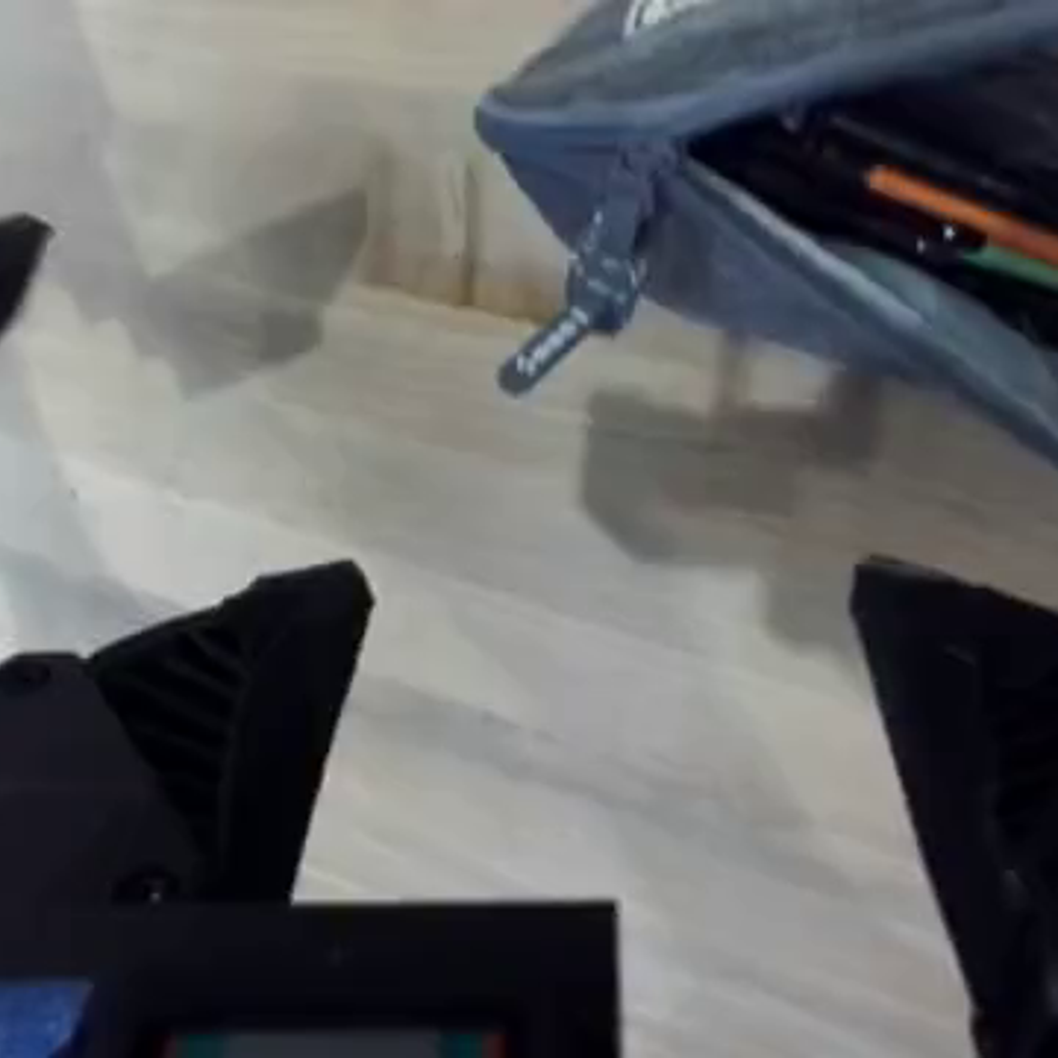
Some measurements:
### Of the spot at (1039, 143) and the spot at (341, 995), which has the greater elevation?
spot at (341, 995)

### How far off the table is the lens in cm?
31.4

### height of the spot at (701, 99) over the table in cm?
9.5

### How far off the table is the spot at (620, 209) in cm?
9.2

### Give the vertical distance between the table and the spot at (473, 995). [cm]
25.8

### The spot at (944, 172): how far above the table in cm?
4.5

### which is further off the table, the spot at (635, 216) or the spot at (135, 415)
spot at (635, 216)

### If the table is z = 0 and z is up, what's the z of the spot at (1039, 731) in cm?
20.8

